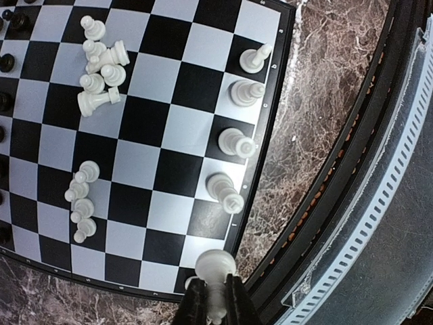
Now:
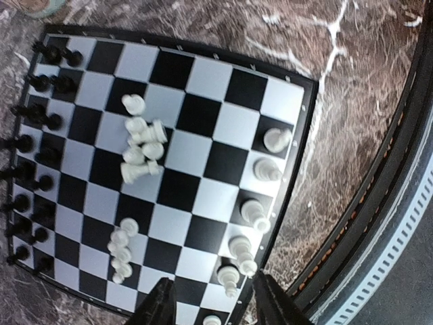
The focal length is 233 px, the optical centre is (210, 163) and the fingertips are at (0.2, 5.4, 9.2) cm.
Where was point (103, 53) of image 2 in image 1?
out of view
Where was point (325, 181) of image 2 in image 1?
[309, 113]
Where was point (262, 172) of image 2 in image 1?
[240, 93]
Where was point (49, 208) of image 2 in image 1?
[2, 165]
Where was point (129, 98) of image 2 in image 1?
[87, 18]
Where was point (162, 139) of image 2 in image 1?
[125, 62]
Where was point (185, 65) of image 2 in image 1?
out of view
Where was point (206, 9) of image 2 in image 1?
out of view
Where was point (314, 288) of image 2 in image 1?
[304, 239]
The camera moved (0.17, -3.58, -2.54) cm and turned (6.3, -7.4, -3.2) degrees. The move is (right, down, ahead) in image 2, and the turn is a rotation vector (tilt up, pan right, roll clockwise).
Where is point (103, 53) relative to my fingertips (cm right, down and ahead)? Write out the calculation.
In image 1: out of view, so can't triangulate
Depth ≈ 17.7 cm
Right of the camera ≈ -9.6 cm
Down from the camera ≈ -9.8 cm
Offset = (right, down, depth) - fingertips = (-9.6, -9.8, 17.7) - (0.2, 5.4, 9.2) = (-9.8, -15.2, 8.5) cm
Between the fingers? no
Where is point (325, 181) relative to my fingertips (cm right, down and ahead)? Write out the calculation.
In image 1: (309, 113)
Lens distortion: too large to triangulate
Depth ≈ 20.7 cm
Right of the camera ≈ 11.2 cm
Down from the camera ≈ 1.7 cm
Offset = (right, down, depth) - fingertips = (11.2, 1.7, 20.7) - (0.2, 5.4, 9.2) = (11.0, -3.7, 11.5) cm
Between the fingers? no
